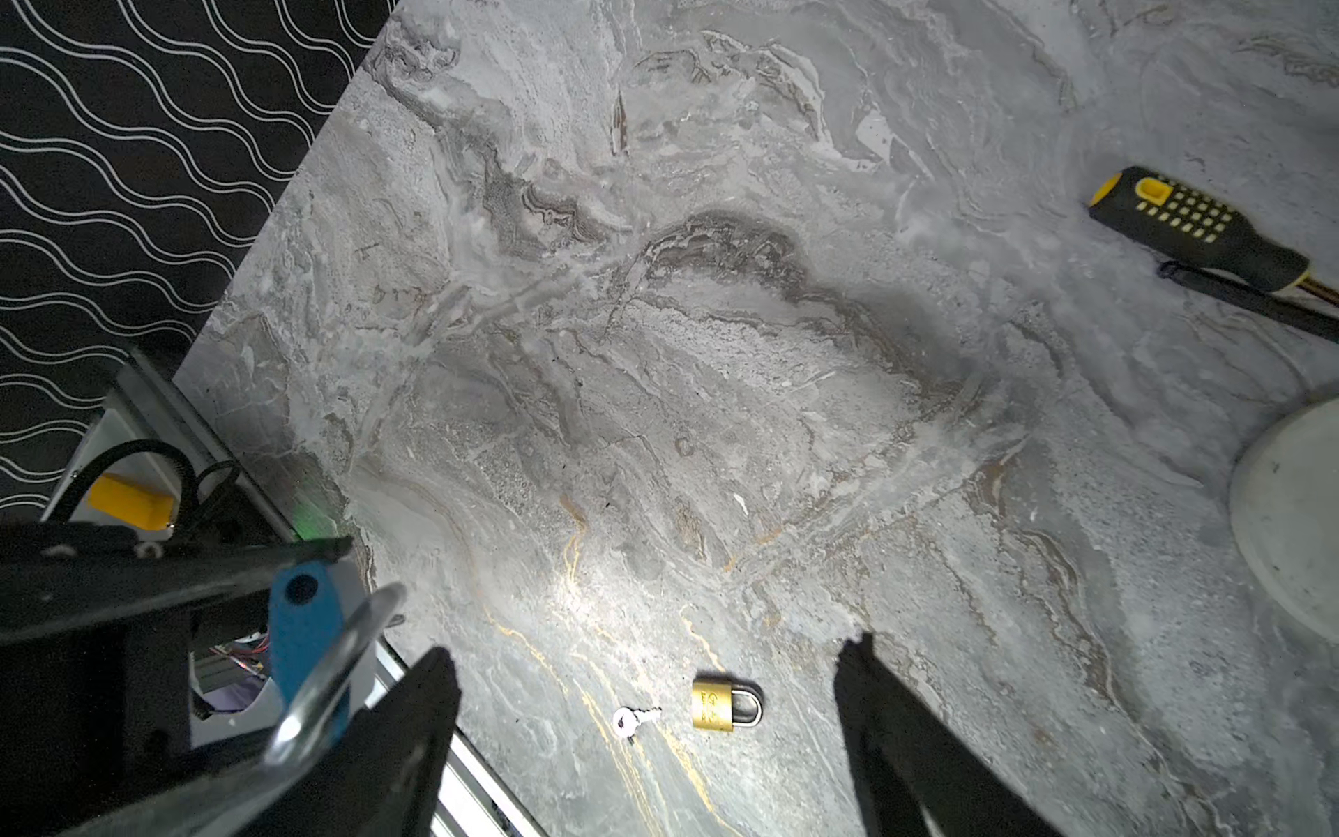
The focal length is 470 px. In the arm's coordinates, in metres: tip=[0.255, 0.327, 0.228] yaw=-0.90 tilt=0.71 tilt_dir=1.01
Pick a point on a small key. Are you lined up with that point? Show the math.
Small key: pixel (635, 719)
Where the gripper would land if it went straight down: (735, 556)
Error right in the picture: about -0.068 m
Error up in the picture: about -0.097 m
Picture right, in the arm's axes = (cos(yaw), sin(yaw)) = (cos(-0.90), sin(-0.90)) = (0.622, -0.783)
Picture up, in the arm's axes = (-sin(yaw), cos(yaw)) = (0.783, 0.622)
Move = error right * picture right + error up * picture up = -0.068 * (0.622, -0.783) + (-0.097) * (0.783, 0.622) = (-0.118, -0.007) m
Goal = tip + move = (0.255, 0.327) + (-0.118, -0.007) = (0.137, 0.320) m
Length of the move = sqrt((-0.118)^2 + (-0.007)^2) = 0.118 m
Lined up (within 0.02 m)? 0.118 >= 0.02, so no
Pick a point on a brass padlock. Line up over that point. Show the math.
Brass padlock: pixel (724, 703)
Where the gripper would land if it went straight down: (735, 556)
Error right in the picture: about -0.010 m
Error up in the picture: about -0.078 m
Picture right, in the arm's axes = (cos(yaw), sin(yaw)) = (cos(-0.90), sin(-0.90)) = (0.622, -0.783)
Picture up, in the arm's axes = (-sin(yaw), cos(yaw)) = (0.783, 0.622)
Move = error right * picture right + error up * picture up = -0.010 * (0.622, -0.783) + (-0.078) * (0.783, 0.622) = (-0.067, -0.041) m
Goal = tip + move = (0.255, 0.327) + (-0.067, -0.041) = (0.188, 0.286) m
Length of the move = sqrt((-0.067)^2 + (-0.041)^2) = 0.079 m
Lined up before the move (within 0.02 m)? 0.079 >= 0.02, so no
